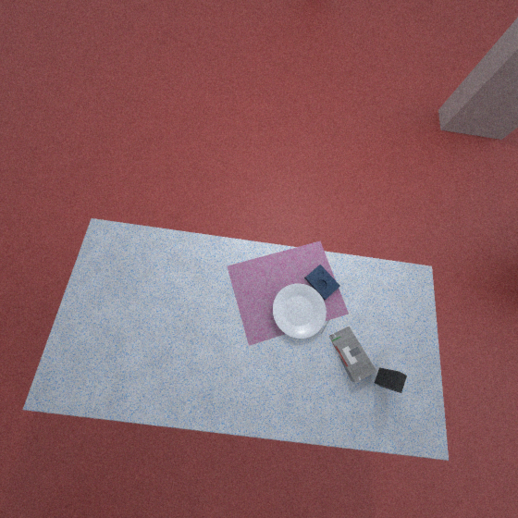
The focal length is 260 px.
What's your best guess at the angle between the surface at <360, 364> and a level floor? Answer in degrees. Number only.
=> 13
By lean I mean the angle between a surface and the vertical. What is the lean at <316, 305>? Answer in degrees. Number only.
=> 66
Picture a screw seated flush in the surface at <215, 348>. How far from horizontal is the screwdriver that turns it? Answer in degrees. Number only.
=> 90
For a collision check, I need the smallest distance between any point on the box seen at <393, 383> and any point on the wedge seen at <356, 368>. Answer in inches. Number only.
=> 0.7
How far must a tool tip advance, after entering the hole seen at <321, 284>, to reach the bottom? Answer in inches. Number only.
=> 0.3
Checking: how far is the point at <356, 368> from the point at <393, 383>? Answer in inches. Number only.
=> 3.9
